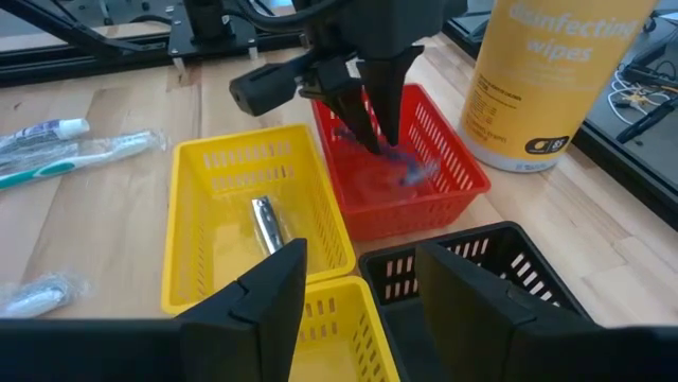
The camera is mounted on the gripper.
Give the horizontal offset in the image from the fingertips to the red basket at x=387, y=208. right by 2.5 cm
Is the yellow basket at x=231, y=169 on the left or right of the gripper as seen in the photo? left
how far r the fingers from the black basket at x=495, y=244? 15.8 cm
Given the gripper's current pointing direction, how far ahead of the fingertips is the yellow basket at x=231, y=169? 20.1 cm
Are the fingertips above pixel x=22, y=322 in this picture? yes
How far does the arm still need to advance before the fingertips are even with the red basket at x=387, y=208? 13.0 cm
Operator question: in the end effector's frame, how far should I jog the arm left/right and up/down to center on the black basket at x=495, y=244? right by 9.7 cm, then down by 5.9 cm
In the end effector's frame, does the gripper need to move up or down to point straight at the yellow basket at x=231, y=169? down
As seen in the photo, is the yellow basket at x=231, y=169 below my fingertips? no
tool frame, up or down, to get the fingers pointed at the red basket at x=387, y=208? down
